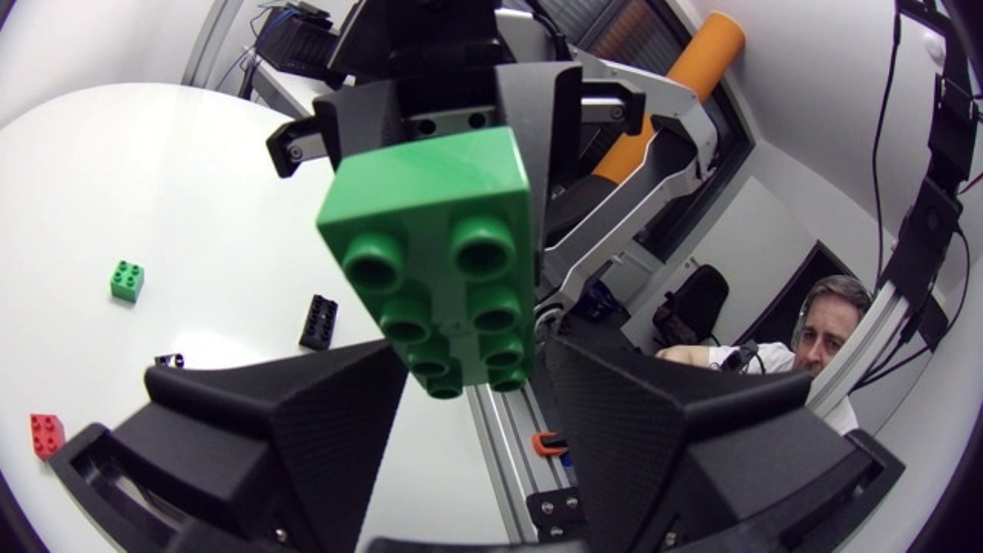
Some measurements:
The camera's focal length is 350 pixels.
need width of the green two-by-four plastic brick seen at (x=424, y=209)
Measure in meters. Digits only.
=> 0.028
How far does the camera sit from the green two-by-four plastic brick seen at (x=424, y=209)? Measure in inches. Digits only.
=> 1.8
